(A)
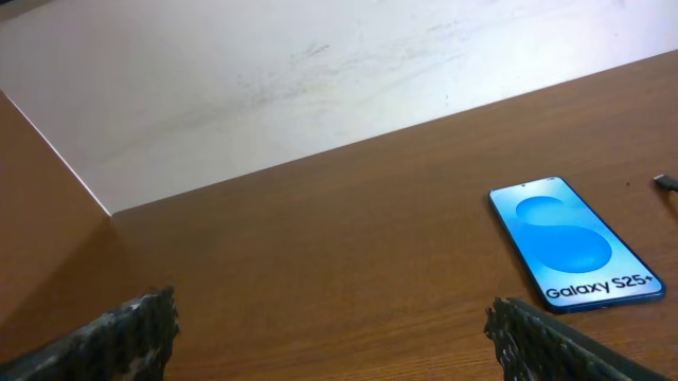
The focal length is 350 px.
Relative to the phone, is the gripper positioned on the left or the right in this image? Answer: left
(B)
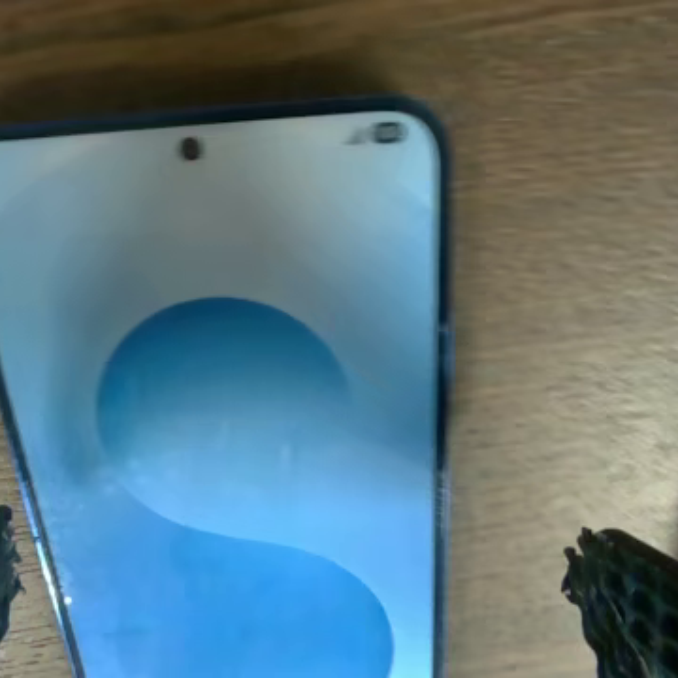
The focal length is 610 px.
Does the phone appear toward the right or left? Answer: left
